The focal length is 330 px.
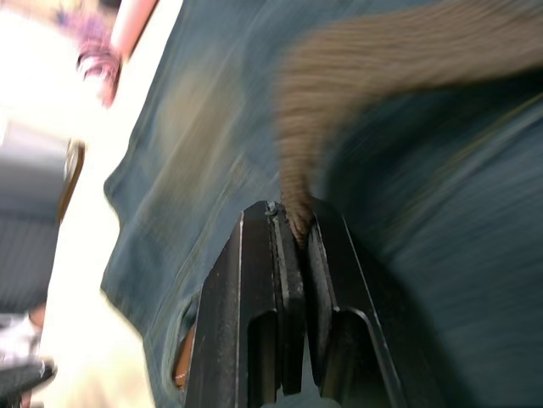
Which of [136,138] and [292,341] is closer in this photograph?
[292,341]

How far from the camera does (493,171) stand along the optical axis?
75 mm

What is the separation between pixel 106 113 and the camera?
65.9 cm

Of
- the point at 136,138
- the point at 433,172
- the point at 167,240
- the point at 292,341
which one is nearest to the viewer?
the point at 292,341

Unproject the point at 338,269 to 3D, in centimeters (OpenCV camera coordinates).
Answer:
(1.3, 1.3, 6.1)

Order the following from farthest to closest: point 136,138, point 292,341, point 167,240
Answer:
point 136,138
point 167,240
point 292,341

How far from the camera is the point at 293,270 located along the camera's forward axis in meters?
0.063

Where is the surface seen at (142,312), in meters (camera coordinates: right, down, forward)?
(-0.092, 0.083, 0.241)

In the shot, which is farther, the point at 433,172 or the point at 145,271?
the point at 145,271

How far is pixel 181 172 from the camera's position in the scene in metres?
0.244

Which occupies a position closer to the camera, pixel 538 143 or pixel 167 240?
pixel 538 143

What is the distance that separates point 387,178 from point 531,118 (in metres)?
0.034

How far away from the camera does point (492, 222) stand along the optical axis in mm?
70

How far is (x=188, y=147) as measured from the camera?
0.806 feet

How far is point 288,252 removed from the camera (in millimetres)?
66

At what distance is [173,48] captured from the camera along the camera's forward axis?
1.181ft

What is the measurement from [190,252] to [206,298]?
14.8 cm

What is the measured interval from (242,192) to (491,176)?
113mm

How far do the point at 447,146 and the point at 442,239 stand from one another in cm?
2.3

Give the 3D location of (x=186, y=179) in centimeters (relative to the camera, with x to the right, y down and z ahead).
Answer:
(-5.8, -1.3, 23.6)

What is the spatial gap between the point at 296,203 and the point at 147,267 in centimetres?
20.8

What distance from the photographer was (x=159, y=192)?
0.266 meters
